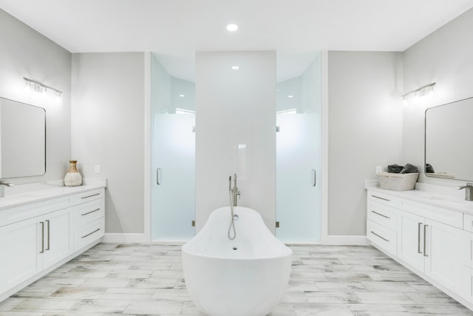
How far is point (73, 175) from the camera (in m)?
3.33
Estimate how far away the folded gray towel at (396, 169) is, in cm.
323.2
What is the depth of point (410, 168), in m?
3.07
